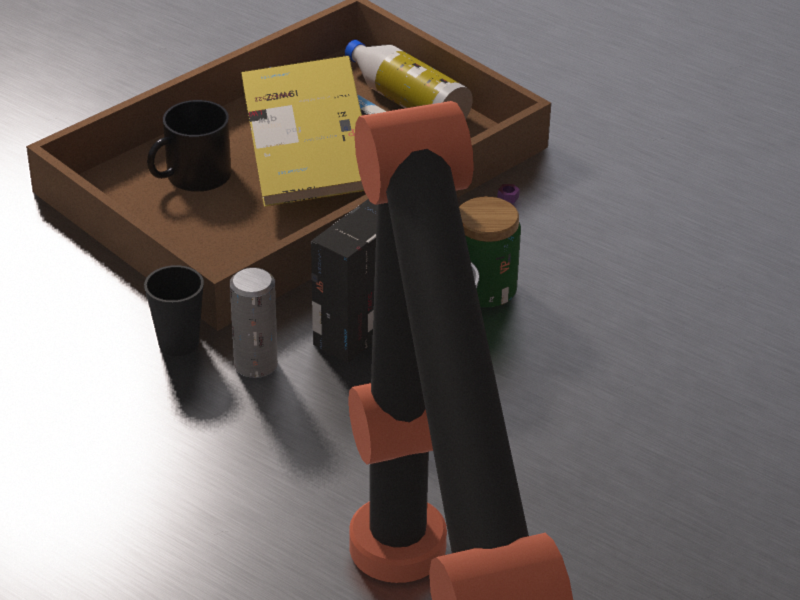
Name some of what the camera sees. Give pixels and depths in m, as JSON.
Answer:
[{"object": "book", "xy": [304, 129], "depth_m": 2.568}, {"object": "jar", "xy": [493, 247], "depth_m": 2.352}]

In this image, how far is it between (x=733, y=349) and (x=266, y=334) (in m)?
0.58

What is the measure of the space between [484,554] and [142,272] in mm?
1128

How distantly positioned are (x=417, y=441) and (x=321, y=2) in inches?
48.66

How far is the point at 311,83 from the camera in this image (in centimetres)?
261.4

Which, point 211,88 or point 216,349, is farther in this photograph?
point 211,88

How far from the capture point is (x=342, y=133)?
2562 millimetres

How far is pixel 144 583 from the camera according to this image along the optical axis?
2048mm

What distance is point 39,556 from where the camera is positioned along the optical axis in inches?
81.77

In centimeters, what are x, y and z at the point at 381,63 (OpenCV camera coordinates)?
(-2.7, -34.0, 274.7)

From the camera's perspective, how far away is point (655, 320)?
2404 millimetres

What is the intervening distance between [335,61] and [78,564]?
2.874ft

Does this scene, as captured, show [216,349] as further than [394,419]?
Yes

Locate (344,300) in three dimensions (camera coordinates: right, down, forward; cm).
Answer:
(-6.6, 0.1, 227.3)

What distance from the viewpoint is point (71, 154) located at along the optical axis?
2601 mm

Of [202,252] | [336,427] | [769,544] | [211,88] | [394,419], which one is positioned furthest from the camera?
[211,88]

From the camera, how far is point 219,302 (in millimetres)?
2353

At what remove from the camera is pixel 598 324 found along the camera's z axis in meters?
2.40
